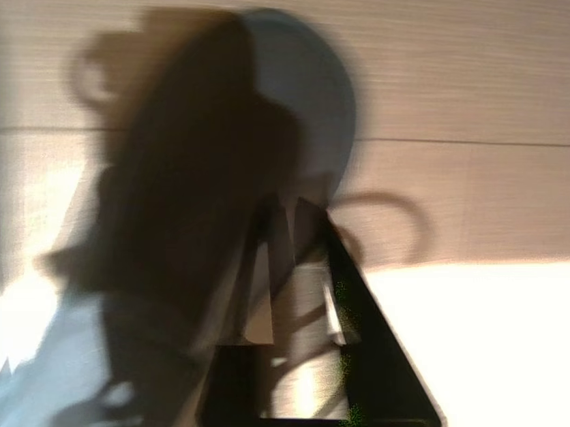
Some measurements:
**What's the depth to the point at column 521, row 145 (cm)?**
26.5

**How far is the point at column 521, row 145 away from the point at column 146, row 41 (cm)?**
21.4

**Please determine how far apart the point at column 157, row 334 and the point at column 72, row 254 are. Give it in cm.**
5.4

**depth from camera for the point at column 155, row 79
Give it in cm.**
20.0

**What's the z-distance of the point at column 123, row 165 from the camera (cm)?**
18.9

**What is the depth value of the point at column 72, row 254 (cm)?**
18.8

